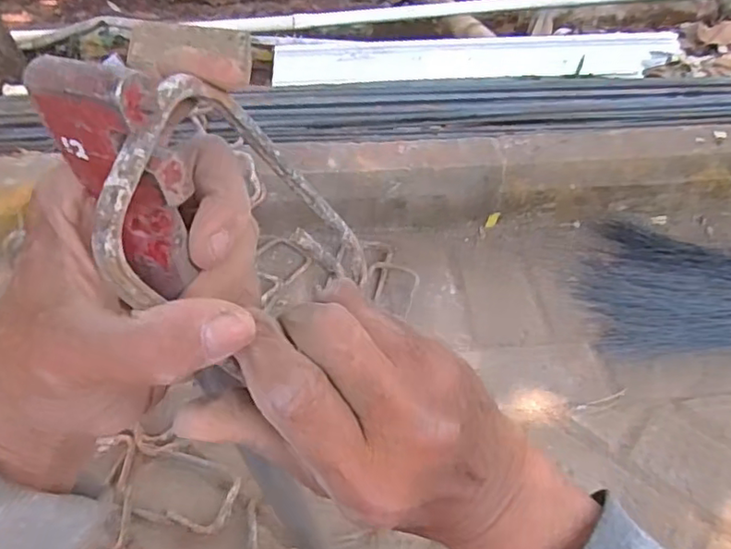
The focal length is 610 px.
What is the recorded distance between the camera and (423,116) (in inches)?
36.87

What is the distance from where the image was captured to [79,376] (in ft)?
0.631

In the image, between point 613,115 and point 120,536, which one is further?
point 613,115

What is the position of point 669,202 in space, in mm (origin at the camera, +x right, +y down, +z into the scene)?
(450, -106, 903)

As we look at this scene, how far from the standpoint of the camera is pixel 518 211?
2.954 feet

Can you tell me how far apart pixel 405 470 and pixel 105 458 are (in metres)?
0.590

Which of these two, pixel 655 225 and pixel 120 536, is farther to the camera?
pixel 655 225

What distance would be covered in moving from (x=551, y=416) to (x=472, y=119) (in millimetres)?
456

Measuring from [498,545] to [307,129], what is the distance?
0.751 m

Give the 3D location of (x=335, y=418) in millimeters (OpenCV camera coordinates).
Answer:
(-10, 48, 202)

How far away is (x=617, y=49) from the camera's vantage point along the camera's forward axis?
1041 mm

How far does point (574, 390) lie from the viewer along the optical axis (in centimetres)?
74.8

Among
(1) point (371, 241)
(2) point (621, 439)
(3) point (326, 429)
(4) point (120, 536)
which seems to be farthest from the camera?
(1) point (371, 241)

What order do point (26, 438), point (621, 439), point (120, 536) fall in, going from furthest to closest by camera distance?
1. point (621, 439)
2. point (120, 536)
3. point (26, 438)

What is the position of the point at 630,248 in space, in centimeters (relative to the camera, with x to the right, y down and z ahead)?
(38.5, -3.8, 88.4)

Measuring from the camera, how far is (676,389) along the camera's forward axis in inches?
29.20

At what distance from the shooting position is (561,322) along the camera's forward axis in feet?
2.704

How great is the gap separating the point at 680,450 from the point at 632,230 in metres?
0.325

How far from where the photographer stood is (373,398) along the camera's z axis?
20.6 cm

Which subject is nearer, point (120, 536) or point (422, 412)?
point (422, 412)

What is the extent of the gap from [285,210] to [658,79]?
66.6cm

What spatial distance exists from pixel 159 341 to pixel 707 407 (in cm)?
73.5

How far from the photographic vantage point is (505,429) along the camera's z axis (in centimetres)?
26.5
